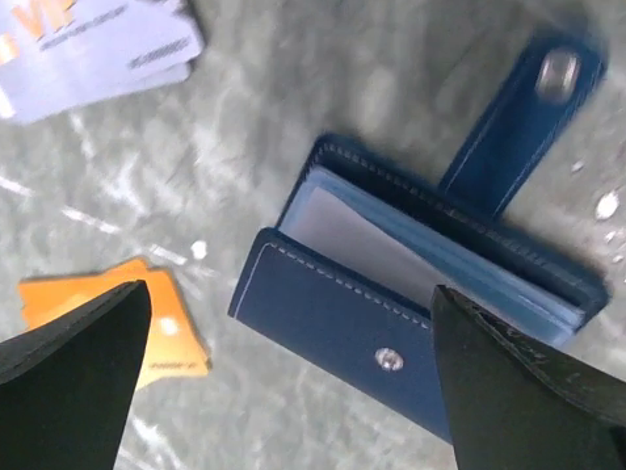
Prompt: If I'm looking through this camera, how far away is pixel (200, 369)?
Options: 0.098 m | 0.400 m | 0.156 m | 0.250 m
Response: 0.250 m

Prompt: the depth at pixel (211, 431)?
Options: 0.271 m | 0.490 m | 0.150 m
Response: 0.271 m

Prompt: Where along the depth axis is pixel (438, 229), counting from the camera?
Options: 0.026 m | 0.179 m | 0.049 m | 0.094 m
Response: 0.179 m

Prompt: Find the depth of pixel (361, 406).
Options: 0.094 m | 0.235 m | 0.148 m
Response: 0.235 m

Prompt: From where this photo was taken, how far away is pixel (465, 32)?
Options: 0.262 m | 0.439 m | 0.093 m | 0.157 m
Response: 0.157 m

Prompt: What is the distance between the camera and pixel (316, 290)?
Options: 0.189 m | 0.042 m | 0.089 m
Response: 0.189 m

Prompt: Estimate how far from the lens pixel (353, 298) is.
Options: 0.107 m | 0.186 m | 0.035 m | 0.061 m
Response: 0.186 m

